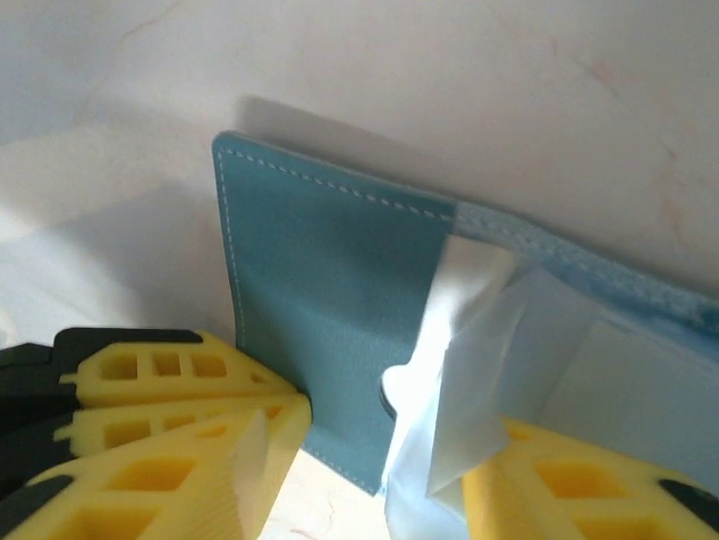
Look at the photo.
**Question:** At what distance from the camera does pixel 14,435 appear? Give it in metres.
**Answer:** 0.096 metres

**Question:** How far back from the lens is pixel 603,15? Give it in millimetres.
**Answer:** 65 millimetres

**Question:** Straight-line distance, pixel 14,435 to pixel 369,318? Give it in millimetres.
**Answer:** 83 millimetres

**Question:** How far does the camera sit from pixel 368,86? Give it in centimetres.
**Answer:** 8.9 centimetres

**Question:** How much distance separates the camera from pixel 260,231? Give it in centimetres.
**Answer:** 11.6 centimetres

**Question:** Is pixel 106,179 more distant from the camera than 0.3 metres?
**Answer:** no

